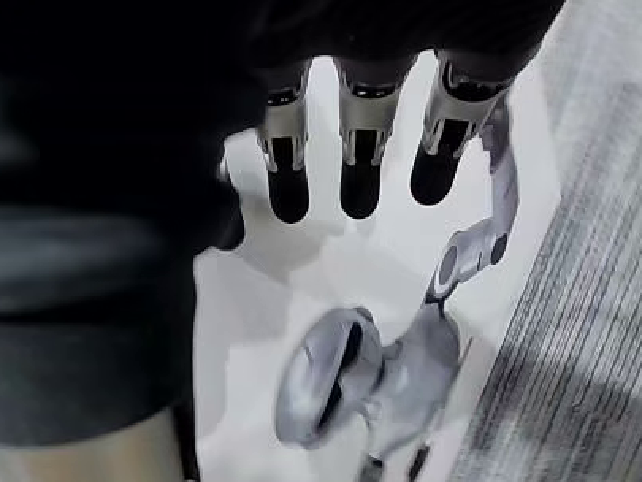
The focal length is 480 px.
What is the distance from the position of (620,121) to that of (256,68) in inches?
23.96

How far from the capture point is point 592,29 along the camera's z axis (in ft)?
1.92

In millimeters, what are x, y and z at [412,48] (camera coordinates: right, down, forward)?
(15, -31, 80)

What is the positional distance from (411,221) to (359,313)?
0.201 ft

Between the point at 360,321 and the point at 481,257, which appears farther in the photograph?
the point at 481,257

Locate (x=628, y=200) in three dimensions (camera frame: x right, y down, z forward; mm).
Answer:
(341, -44, 534)

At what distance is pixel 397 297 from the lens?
0.898ft

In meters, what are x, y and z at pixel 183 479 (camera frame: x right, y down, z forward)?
(-0.022, 0.038, 0.073)

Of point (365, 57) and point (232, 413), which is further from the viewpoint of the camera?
point (232, 413)

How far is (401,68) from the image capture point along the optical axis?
0.11 meters

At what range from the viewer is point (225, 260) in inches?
6.19

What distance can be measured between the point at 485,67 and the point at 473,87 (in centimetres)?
1.3

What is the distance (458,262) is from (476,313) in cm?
11.2

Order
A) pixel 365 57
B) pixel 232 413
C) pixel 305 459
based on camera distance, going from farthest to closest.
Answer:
1. pixel 305 459
2. pixel 232 413
3. pixel 365 57

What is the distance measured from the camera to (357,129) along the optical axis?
0.451ft

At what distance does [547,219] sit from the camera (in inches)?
22.26

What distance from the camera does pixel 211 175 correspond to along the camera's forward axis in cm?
6.2

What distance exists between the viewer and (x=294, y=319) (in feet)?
0.64

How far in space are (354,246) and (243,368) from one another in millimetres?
76

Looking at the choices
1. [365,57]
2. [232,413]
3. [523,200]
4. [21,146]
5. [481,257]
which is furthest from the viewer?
[523,200]

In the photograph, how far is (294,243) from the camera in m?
0.18

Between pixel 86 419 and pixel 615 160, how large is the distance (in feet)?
2.02

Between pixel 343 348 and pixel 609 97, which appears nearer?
pixel 343 348
